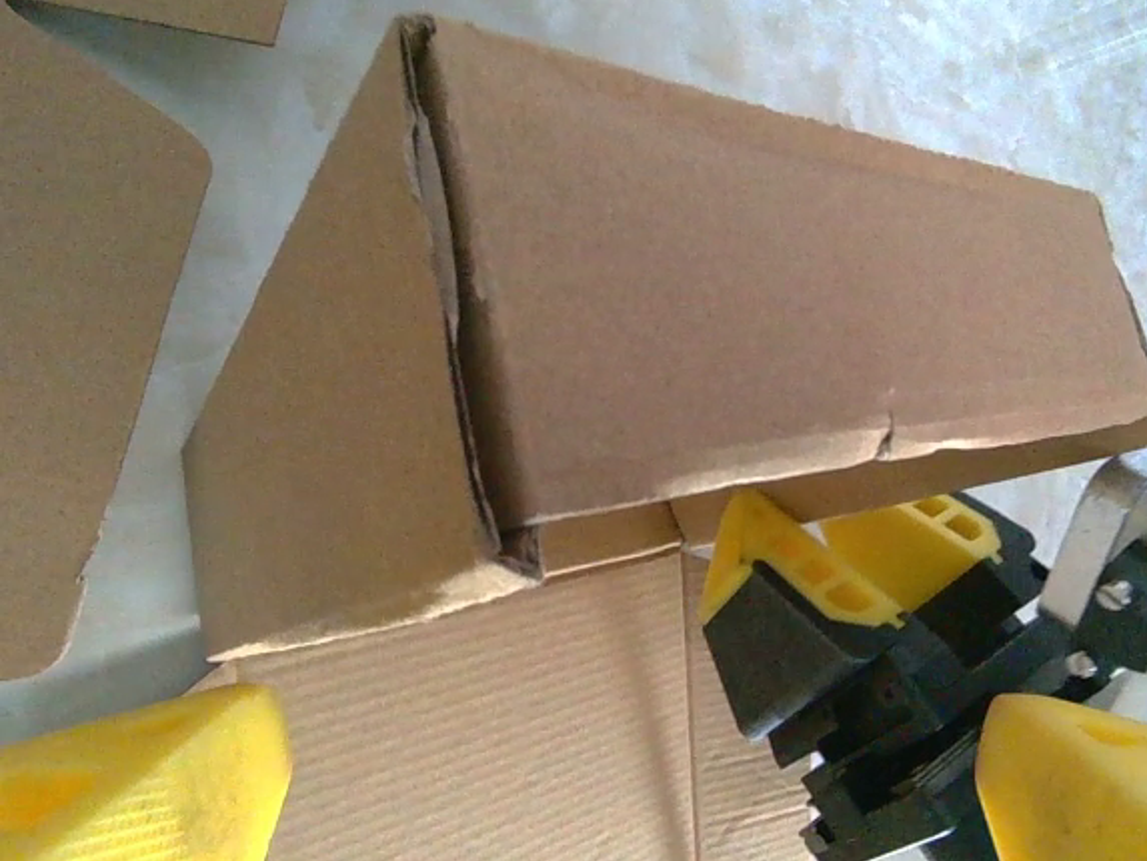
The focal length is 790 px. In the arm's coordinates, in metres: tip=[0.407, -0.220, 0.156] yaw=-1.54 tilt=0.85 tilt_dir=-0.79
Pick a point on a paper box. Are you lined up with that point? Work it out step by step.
Paper box: pixel (761, 297)
Spot straight below the gripper: (283, 609)
Error right in the picture ≈ 0.006 m
Error up in the picture ≈ 0.051 m
Picture right, in the arm's axes = (cos(yaw), sin(yaw)) = (cos(-1.54), sin(-1.54)) = (0.031, -1.000)
Picture up, in the arm's axes = (-sin(yaw), cos(yaw)) = (1.000, 0.031)
Move = error right · picture right + error up · picture up = 0.006 · (0.031, -1.000) + 0.051 · (1.000, 0.031) = (0.051, -0.004) m
Goal = tip + move = (0.407, -0.220) + (0.051, -0.004) = (0.458, -0.224) m
Distance to move = √(0.051² + (-0.004)²) = 0.051 m
Lined up (within 0.02 m)? 0.051 ≥ 0.02, so no
